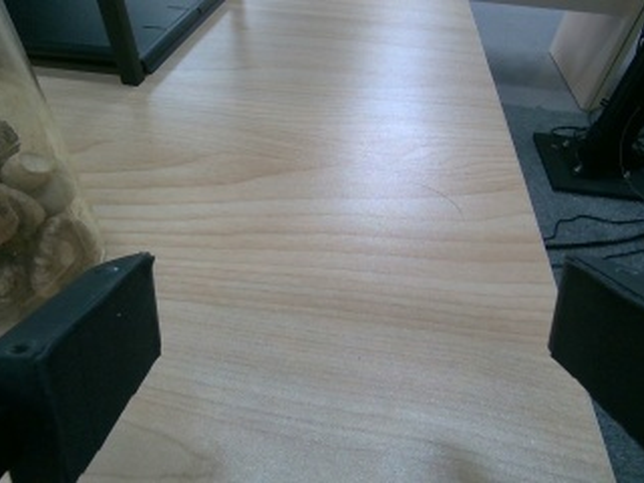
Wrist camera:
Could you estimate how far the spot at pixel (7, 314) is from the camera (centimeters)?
12.7 cm or so.
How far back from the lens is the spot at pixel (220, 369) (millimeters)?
The spot at pixel (220, 369) sits about 130 mm away.
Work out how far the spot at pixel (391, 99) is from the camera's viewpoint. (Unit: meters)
Depth: 0.250 m.
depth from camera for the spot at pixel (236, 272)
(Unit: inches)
Close to 6.2 in.
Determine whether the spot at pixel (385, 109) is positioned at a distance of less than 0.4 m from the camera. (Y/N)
Y
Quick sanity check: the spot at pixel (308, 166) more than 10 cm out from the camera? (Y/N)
Y
